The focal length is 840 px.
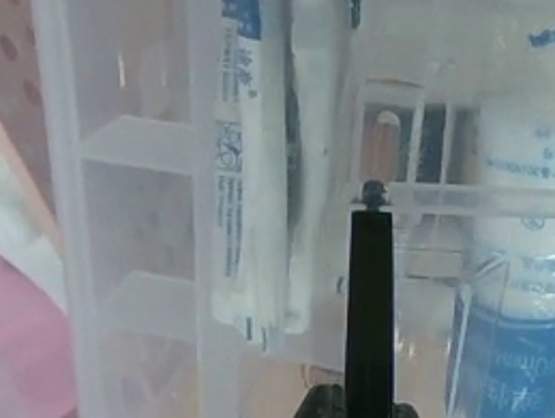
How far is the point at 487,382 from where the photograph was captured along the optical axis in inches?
7.23

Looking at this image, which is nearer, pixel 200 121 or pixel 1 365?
pixel 200 121

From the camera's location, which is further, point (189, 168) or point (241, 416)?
point (241, 416)

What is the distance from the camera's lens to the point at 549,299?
17.1 cm

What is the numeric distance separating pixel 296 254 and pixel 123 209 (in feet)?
0.145

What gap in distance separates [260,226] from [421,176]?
0.130 ft

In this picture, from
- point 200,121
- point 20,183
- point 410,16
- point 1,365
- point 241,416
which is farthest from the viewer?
point 1,365

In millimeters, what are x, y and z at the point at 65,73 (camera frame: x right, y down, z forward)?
(-46, -29, 193)

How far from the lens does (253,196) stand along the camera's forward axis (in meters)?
0.188

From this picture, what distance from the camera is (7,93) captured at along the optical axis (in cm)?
26.8

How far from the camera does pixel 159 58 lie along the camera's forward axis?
0.187 m

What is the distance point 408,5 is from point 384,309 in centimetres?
6.4

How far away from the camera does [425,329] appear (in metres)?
0.186

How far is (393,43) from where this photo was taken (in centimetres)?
16.4

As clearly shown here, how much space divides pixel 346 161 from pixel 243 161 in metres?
0.023

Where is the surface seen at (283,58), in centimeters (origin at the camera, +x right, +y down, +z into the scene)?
(0.2, -2.9, 17.2)

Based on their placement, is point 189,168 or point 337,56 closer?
point 337,56

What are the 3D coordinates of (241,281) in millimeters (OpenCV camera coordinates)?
(-8, 17, 197)

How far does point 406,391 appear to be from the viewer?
0.634 feet

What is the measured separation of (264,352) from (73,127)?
0.068m

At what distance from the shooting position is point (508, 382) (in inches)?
7.13

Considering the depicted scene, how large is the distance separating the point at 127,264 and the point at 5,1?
0.379ft

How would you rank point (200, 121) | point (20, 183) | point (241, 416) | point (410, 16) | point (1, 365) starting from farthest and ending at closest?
point (1, 365), point (20, 183), point (241, 416), point (200, 121), point (410, 16)
